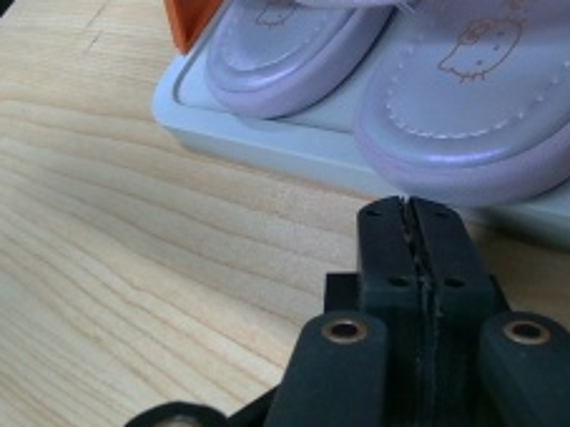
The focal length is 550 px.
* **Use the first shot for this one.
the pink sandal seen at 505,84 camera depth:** 0.106 m
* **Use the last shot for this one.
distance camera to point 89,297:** 0.185 m
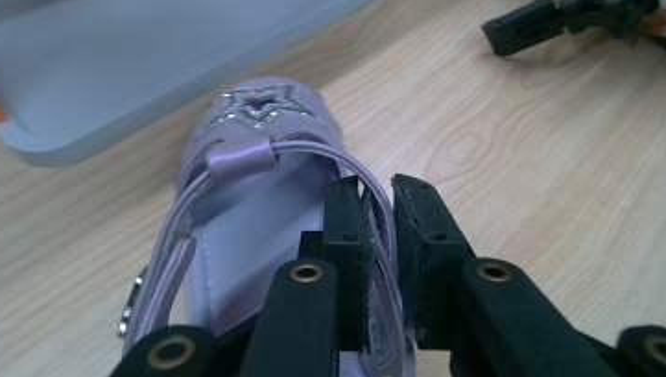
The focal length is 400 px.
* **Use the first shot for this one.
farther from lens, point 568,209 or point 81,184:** point 81,184
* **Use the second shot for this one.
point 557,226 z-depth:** 0.188 m
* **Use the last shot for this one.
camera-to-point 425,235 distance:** 0.078 m
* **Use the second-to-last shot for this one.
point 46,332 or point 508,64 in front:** point 508,64
